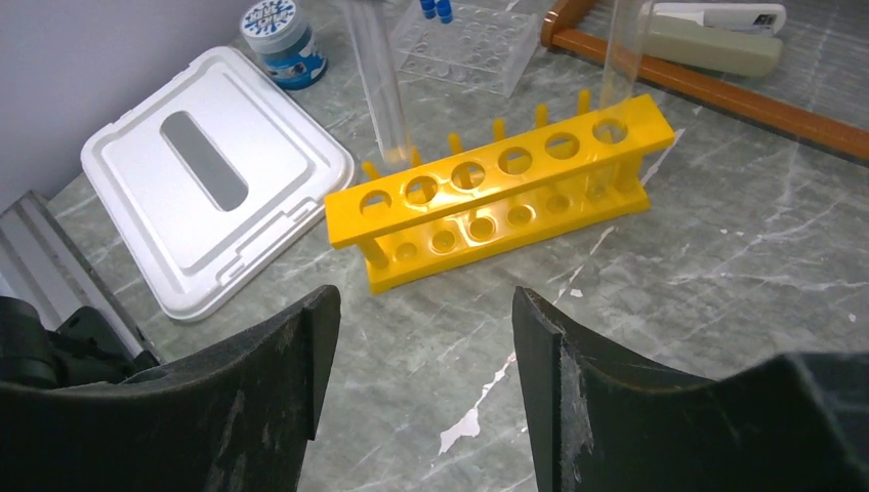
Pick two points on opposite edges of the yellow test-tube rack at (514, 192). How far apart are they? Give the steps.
Actual span ≈ 22.7 cm
Edge pixels: (330, 238), (672, 132)
Apparent span = √((672 - 330)² + (238 - 132)²) = 358 px
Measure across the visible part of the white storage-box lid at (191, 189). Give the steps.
Actual span ≈ 21.3 cm
Edge pixels: (127, 246), (293, 102)
Apparent span = √((293 - 127)² + (246 - 102)²) = 220 px
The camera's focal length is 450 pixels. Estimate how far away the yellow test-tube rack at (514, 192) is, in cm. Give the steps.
Depth = focal length × actual span / apparent span = 450 × 22.7 / 358 = 28.5 cm
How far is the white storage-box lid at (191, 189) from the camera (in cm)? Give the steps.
Depth = focal length × actual span / apparent span = 450 × 21.3 / 220 = 43.6 cm
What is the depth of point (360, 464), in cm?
31.4
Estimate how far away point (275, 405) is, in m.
0.100
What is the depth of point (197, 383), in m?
0.072
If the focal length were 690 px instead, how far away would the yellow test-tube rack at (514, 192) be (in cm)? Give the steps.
Depth = focal length × actual span / apparent span = 690 × 22.7 / 358 = 43.8 cm
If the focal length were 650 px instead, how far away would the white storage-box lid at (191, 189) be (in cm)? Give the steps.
Depth = focal length × actual span / apparent span = 650 × 21.3 / 220 = 62.9 cm
